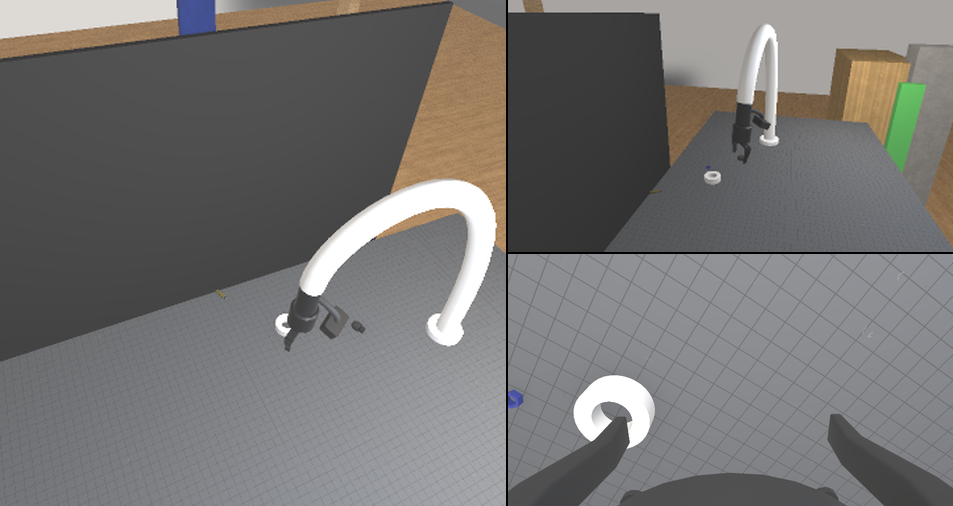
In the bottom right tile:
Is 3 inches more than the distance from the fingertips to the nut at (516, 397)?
no

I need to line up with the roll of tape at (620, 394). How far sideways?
Close to 82 millimetres to the left.

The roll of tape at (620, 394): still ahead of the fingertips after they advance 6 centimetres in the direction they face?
yes

